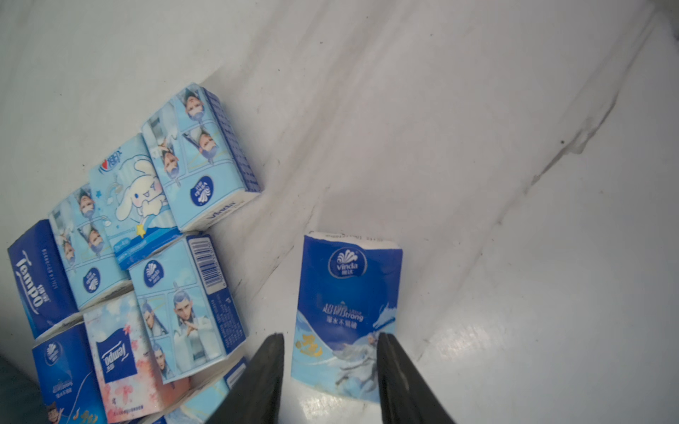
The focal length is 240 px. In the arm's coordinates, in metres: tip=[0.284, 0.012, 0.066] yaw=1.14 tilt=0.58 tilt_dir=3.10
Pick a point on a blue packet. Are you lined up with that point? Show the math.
Blue packet: pixel (345, 311)
Where the gripper would land: (337, 334)
Offset right in the picture ≈ 0.003 m
Offset up in the picture ≈ 0.009 m
Picture right, in the arm's axes = (cos(yaw), sin(yaw)) = (cos(1.14), sin(1.14)) = (0.418, 0.909)
Picture up, in the arm's axes = (-sin(yaw), cos(yaw)) = (-0.909, 0.418)
Move = offset right * picture right + offset up * picture up = 0.003 * (0.418, 0.909) + 0.009 * (-0.909, 0.418) = (-0.007, 0.006) m
Goal = tip + move = (0.284, 0.012) + (-0.007, 0.006) = (0.277, 0.018) m
Length of the move = sqrt((-0.007)^2 + 0.006^2) = 0.009 m
Lined up (within 0.02 m)? 0.009 < 0.02, so yes
